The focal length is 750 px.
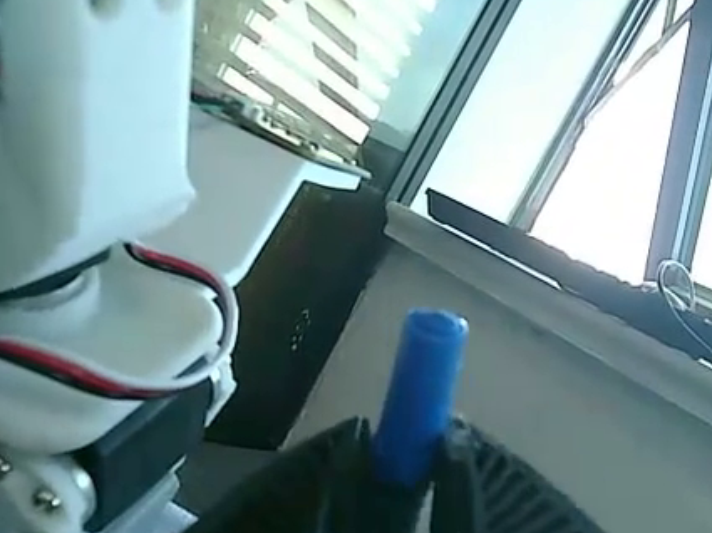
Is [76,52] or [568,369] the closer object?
[76,52]

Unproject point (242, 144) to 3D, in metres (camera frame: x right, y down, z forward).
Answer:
(-0.027, -0.029, 0.184)

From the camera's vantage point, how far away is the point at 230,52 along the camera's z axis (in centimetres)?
67.4

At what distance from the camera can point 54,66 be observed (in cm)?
10.4

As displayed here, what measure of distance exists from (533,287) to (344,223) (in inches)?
9.32

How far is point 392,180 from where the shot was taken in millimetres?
743

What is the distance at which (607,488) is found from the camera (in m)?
0.498

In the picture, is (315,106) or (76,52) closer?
(76,52)

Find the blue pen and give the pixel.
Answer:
(419, 377)

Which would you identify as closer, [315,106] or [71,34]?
[71,34]

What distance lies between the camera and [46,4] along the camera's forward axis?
0.330ft

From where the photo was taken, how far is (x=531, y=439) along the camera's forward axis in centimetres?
55.4

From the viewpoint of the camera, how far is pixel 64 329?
5.48 inches

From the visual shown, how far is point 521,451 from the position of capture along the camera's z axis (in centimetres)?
55.7

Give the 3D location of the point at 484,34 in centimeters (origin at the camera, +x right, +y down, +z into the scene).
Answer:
(12.5, -22.5, 73.4)

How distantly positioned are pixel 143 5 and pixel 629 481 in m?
0.471

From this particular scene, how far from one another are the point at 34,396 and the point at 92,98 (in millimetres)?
54
